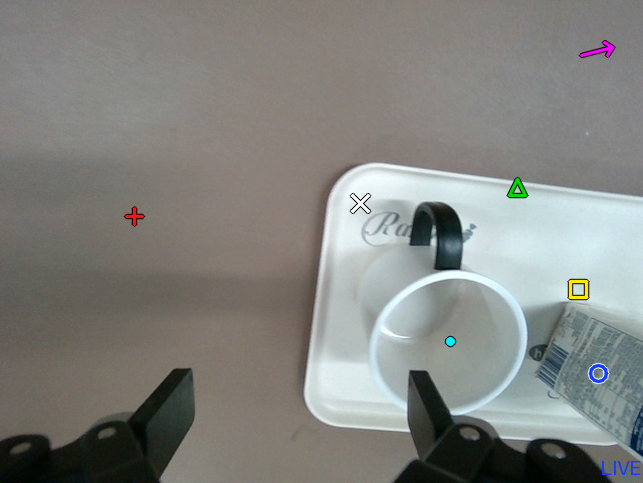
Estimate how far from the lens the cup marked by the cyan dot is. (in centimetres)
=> 29.7
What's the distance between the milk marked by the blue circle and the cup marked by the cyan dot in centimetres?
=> 9.9
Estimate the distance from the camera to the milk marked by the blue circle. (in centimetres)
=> 26.7
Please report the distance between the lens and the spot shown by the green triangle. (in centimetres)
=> 29.1
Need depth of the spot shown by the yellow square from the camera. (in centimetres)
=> 31.6
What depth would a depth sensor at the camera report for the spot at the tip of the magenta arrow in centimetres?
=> 27.2
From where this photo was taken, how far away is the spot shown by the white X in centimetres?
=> 28.8
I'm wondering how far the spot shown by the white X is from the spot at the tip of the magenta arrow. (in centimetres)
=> 20.8
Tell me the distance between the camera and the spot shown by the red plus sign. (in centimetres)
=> 28.8
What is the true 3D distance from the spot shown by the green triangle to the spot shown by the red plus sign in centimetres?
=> 28.6
